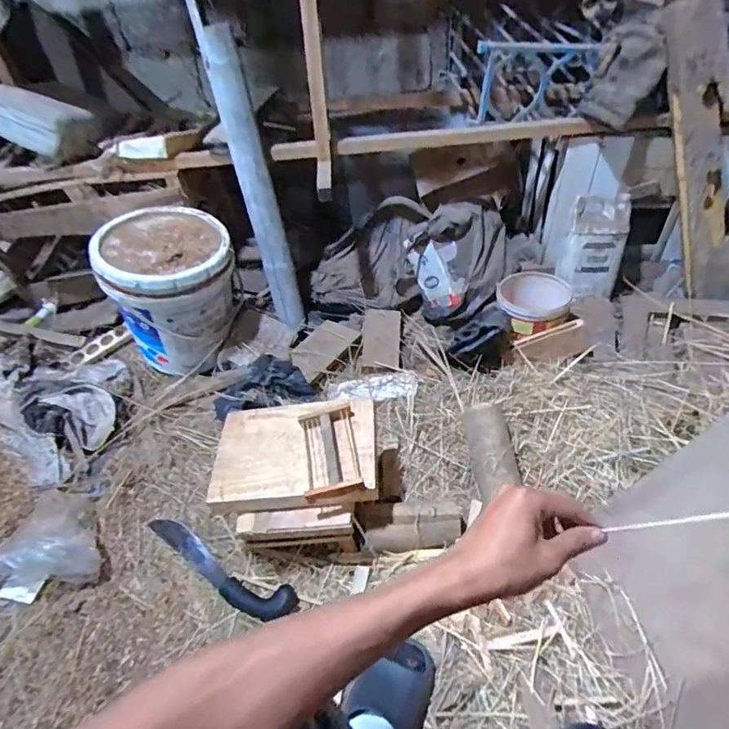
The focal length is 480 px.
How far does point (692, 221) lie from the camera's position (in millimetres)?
1114

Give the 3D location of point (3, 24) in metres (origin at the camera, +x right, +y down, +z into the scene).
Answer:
(-0.986, -0.932, 1.355)

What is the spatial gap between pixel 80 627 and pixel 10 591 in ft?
0.517

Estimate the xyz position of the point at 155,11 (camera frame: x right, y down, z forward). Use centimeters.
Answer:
(-58.7, -99.6, 138.0)

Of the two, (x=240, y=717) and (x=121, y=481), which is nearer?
(x=240, y=717)

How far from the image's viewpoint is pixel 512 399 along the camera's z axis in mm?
1041

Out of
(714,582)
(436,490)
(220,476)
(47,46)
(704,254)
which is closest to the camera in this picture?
(714,582)

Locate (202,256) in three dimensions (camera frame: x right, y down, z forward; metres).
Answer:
(-0.378, -0.253, 1.142)

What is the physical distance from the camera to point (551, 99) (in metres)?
1.299

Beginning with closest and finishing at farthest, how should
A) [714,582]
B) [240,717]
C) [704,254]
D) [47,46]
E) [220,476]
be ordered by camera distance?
[240,717], [714,582], [220,476], [704,254], [47,46]

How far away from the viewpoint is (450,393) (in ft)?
3.604

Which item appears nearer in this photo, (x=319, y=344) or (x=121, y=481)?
(x=121, y=481)

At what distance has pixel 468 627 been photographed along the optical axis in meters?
0.773

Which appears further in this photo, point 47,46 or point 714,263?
point 47,46

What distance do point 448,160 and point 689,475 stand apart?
1144 millimetres

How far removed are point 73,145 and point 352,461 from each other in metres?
1.017

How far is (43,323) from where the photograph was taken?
1373 mm

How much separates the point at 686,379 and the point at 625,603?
20.38 inches

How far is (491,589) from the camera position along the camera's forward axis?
339 millimetres

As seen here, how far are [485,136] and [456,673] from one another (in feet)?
3.824

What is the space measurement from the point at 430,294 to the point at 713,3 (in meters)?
0.854

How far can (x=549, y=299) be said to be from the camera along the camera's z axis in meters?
1.132

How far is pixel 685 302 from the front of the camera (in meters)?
1.177
